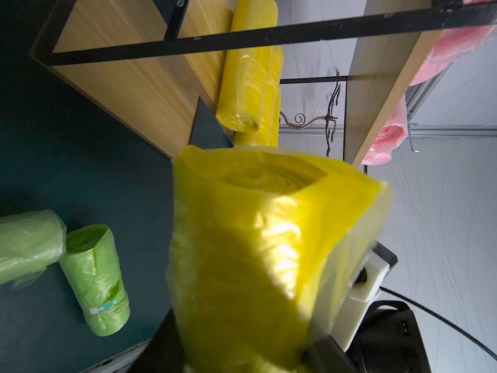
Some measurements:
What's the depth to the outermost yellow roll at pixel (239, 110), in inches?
8.1 in.
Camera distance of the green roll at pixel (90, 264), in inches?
9.3 in.
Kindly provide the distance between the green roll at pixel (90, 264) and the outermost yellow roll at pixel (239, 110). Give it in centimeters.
23.1 cm.
